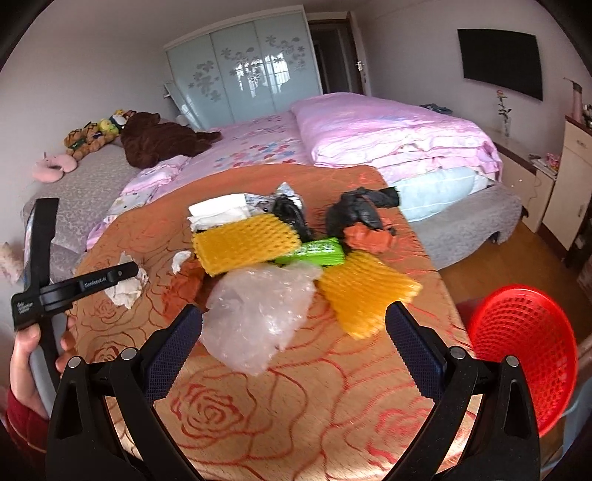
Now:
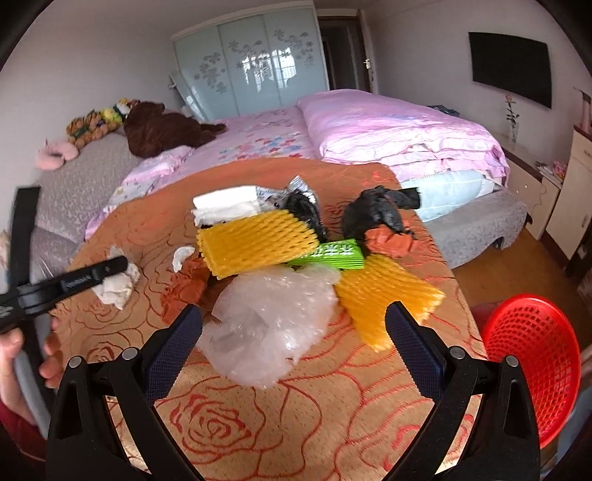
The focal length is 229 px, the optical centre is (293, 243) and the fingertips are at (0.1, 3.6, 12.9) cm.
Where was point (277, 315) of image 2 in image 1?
[263, 308]
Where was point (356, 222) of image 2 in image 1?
[338, 222]
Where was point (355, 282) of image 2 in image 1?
[337, 277]
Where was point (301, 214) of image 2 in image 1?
[286, 217]
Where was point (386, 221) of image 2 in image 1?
[363, 219]
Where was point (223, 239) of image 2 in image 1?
[215, 242]
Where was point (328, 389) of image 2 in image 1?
[313, 376]
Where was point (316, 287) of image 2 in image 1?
[299, 282]
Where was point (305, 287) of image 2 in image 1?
[289, 282]
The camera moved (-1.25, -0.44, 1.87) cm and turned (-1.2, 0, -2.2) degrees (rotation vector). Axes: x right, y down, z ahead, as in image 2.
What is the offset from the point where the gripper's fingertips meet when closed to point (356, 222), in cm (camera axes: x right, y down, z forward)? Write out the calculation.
Match in image 1: (338, 222)
Lens distortion: too large to triangulate
Estimated depth ≈ 18.9 cm
Right of the camera = (x - centre x) · depth / focal length = (356 - 293) · 18.9 / 229 = 5.2 cm
Down from the camera = (y - centre y) · depth / focal length = (222 - 243) · 18.9 / 229 = -1.7 cm
Offset = (right, down, depth) - fingertips = (5.2, -1.7, 18.9) - (0.1, 3.6, 12.9) = (5.1, -5.3, 6.0) cm
Would closing now pinch that exact spot? no
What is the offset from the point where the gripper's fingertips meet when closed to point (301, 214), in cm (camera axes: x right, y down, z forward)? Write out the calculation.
Match in image 1: (286, 217)
Lens distortion: small
Without the rotation = (286, 217) rotated by (1.2, 0, 2.2) degrees = (287, 212)
Disparity in x = 287 - 301 = -14 px
Pixels from centre = 287 - 293 = -6 px
Depth = (focal length · move right - pixels from centre · move ahead) / disparity = (229 · (-1.25) - (-6) · 1.87) / (-14) = (-286.25 - (-11.22)) / (-14) = -275.03 / (-14) = 19.6 cm
Right of the camera = (x - centre x) · depth / focal length = (301 - 293) · 19.6 / 229 = 0.7 cm
Down from the camera = (y - centre y) · depth / focal length = (214 - 243) · 19.6 / 229 = -2.5 cm
Offset = (right, down, depth) - fingertips = (0.7, -2.5, 19.6) - (0.1, 3.6, 12.9) = (0.6, -6.1, 6.7) cm
Would closing now pinch that exact spot? no
